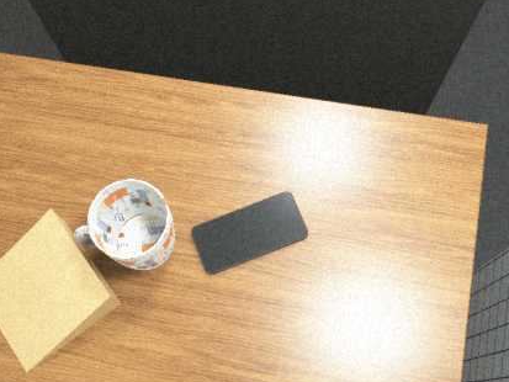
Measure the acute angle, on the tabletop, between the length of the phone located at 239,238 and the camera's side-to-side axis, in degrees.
22 degrees

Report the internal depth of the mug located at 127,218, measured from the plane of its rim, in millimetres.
108 mm

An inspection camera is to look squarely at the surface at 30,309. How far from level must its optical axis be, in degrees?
69 degrees

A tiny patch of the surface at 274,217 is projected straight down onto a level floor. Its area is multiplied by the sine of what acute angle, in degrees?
90 degrees

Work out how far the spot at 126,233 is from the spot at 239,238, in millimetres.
155 mm

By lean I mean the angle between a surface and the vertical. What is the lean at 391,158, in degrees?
90 degrees

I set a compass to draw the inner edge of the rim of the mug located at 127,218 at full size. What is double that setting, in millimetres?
95 mm

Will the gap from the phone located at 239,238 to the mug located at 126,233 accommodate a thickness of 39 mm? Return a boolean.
false

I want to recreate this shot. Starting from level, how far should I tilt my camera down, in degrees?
71 degrees

